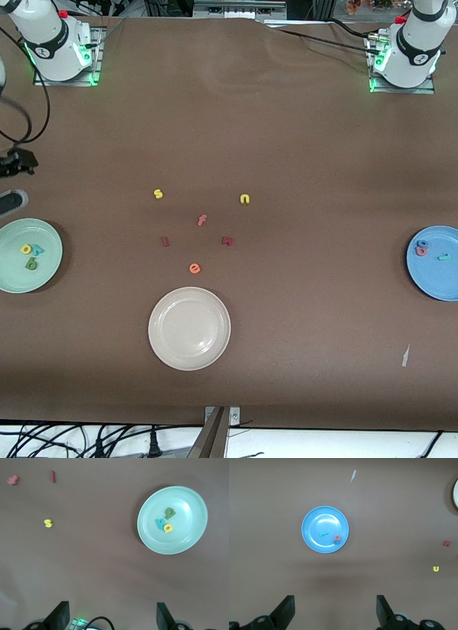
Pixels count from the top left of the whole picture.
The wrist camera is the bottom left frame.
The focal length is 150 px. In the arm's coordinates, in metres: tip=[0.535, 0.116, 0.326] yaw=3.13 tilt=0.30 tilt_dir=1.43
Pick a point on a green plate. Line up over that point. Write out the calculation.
Green plate: at (154, 540)
Where the gripper would land: (123, 528)
Offset right in the image ≈ 0.096 m
Offset up in the image ≈ -0.038 m
Image right, in the arm's axes = (cos(yaw), sin(yaw)) = (cos(3.13), sin(3.13)) = (-1.000, 0.012)
Image up, in the arm's axes = (-sin(yaw), cos(yaw)) = (-0.012, -1.000)
Move = offset right × image right + offset up × image up = 0.096 × (-1.000, 0.012) + (-0.038) × (-0.012, -1.000) = (-0.096, 0.039) m
Goal = tip + move = (0.535, 0.116) + (-0.096, 0.039) = (0.439, 0.155) m
Length of the move = √((-0.096)² + 0.039²) = 0.104 m
Already lined up (within 0.02 m)? 0.104 ≥ 0.02, so no
